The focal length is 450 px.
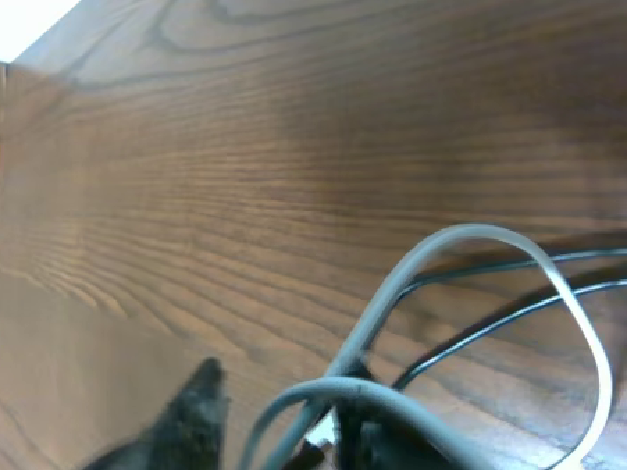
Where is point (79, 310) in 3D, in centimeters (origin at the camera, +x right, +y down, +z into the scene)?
(-24.5, 8.0, 44.9)

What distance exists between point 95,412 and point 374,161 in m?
0.36

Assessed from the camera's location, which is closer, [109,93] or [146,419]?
[146,419]

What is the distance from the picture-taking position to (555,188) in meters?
0.18

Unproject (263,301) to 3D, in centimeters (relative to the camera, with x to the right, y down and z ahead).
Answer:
(-3.1, 4.0, 27.2)

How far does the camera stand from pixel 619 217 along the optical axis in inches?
6.44

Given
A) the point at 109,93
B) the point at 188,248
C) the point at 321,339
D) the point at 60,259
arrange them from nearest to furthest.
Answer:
1. the point at 321,339
2. the point at 188,248
3. the point at 109,93
4. the point at 60,259

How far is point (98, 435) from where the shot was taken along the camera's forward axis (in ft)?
1.32

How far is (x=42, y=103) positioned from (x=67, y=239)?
0.23m

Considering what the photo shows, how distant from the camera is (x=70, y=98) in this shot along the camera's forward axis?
0.51 m

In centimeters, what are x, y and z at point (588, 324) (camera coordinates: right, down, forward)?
(9.5, 3.1, 16.6)

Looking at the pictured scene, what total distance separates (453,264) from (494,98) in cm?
7.1

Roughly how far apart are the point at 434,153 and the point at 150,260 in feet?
0.81

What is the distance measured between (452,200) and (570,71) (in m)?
0.06

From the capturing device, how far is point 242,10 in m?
0.31

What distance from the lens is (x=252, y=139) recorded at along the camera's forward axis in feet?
0.95

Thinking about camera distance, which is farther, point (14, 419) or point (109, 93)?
point (14, 419)

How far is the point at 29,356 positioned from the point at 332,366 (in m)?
0.49

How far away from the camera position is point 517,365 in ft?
0.59

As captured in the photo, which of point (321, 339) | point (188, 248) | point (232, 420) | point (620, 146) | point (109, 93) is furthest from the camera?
point (109, 93)

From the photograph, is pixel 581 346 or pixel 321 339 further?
pixel 321 339

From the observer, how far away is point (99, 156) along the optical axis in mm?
446

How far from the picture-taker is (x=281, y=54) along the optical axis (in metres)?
0.28
